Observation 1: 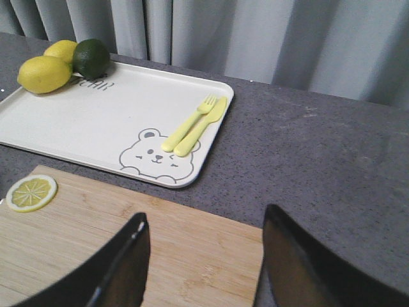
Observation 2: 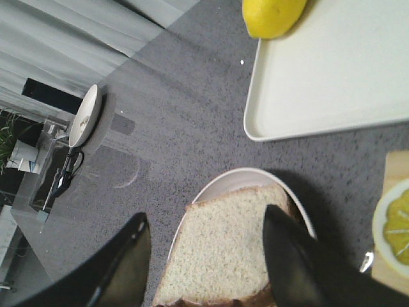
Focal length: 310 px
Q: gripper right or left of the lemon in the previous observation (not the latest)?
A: right
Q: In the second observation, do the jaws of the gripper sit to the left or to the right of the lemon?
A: left
